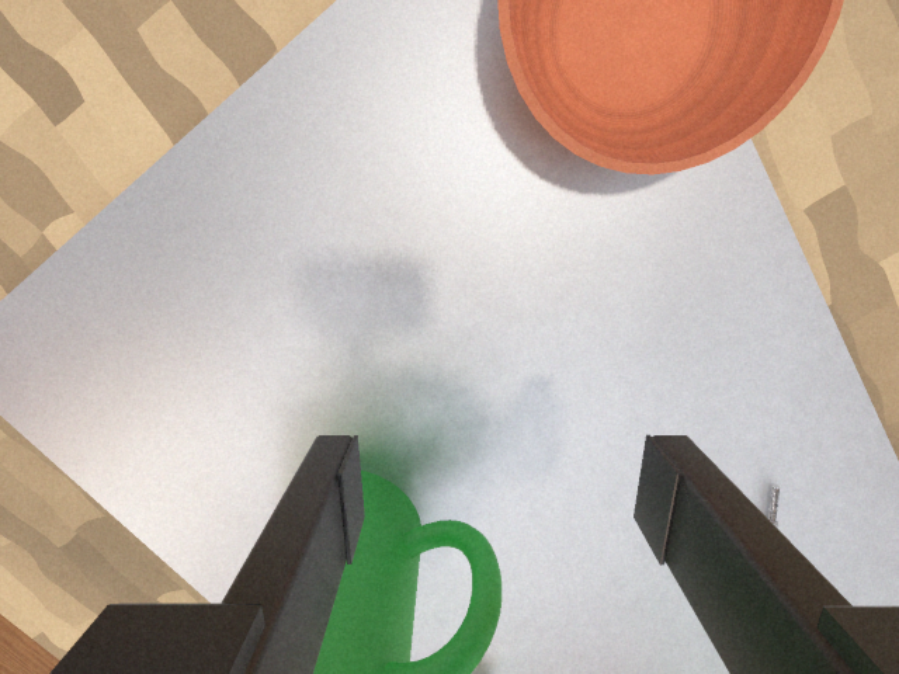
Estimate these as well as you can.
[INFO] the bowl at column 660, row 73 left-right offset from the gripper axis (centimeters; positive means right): 5.7
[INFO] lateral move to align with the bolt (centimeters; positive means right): 13.3
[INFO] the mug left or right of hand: left
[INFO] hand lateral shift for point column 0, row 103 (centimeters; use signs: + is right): -17.2
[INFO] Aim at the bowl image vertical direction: up
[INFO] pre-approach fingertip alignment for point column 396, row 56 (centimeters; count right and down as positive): (-3.0, -10.5)
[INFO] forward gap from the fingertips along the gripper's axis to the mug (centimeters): 3.0
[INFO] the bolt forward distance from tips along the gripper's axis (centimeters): 7.7
